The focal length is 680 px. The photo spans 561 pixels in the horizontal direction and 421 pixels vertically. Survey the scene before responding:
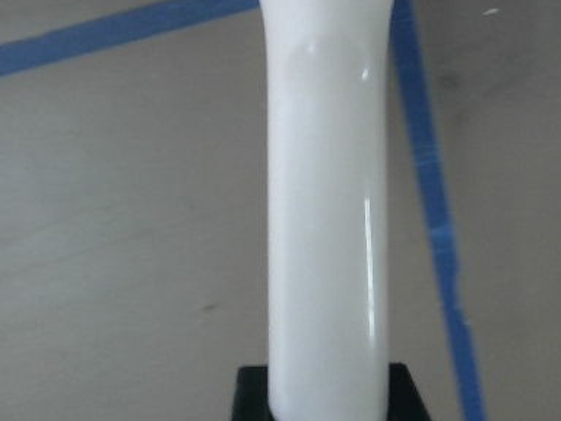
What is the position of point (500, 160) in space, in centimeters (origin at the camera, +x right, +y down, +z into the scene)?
(8.3, -1.9, 25.3)

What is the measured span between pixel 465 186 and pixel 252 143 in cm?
8.3

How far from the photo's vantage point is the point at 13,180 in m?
0.238

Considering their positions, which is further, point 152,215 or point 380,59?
point 152,215

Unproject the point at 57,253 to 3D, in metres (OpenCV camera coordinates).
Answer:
(-0.082, 0.016, 0.250)

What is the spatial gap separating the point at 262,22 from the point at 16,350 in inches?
6.17

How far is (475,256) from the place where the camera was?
26.9cm

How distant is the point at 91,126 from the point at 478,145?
14.0 centimetres

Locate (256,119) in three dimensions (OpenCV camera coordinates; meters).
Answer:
(-0.009, -0.032, 0.237)

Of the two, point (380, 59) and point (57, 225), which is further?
point (57, 225)

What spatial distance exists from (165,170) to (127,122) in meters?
0.022

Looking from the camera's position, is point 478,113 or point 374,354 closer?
point 374,354

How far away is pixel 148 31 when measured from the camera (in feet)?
0.725

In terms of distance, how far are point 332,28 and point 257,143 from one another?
122mm

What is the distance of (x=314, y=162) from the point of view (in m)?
0.123

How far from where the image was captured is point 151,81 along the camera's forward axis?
0.228 metres

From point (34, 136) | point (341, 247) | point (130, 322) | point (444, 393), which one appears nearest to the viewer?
point (341, 247)

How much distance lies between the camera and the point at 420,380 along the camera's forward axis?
291mm

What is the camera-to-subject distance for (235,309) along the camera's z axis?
0.878 ft

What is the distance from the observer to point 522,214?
263 millimetres

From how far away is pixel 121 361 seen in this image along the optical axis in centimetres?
27.2

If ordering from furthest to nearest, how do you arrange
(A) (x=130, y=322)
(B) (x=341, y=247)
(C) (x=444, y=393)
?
(C) (x=444, y=393) → (A) (x=130, y=322) → (B) (x=341, y=247)

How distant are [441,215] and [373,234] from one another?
141mm
